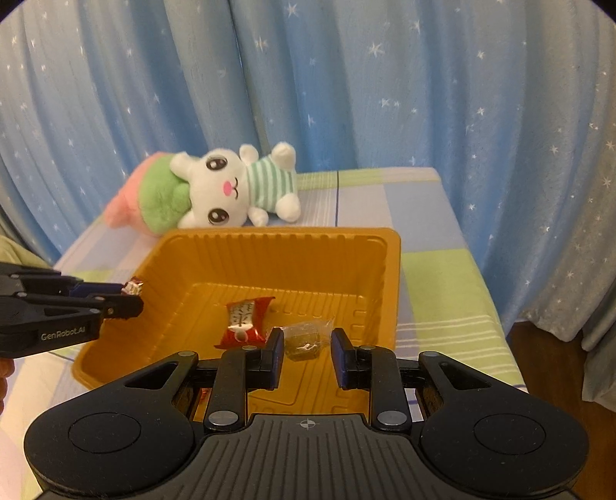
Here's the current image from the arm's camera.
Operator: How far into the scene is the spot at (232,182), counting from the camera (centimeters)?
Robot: 37.3
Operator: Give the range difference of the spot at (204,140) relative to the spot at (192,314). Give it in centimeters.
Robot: 19.9
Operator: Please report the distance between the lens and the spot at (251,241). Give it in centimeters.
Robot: 29.4
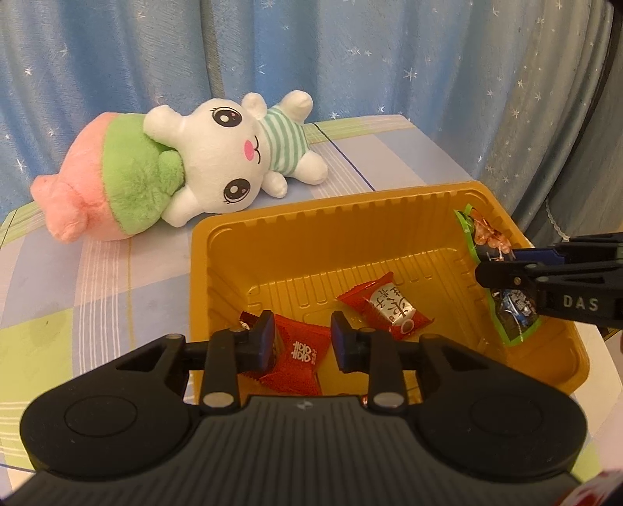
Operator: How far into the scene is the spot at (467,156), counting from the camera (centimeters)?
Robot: 68.0
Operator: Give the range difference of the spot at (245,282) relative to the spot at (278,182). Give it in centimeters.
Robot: -7.3
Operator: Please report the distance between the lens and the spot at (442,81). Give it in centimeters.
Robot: 56.8
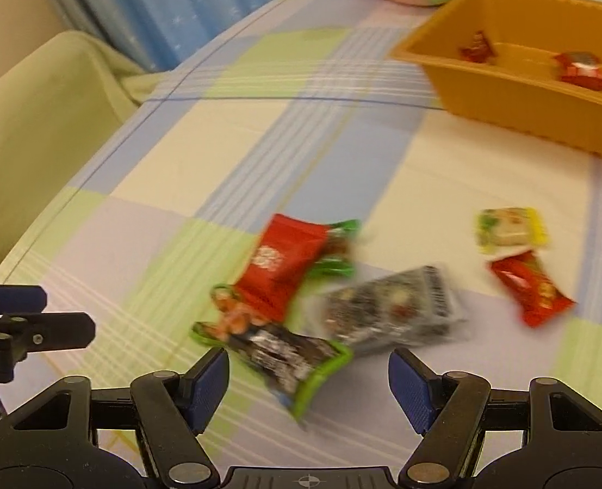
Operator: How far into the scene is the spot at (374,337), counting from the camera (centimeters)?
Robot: 20.3
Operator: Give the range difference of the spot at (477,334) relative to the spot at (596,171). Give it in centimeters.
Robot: -3.6
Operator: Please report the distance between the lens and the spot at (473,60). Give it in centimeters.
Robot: 33.4
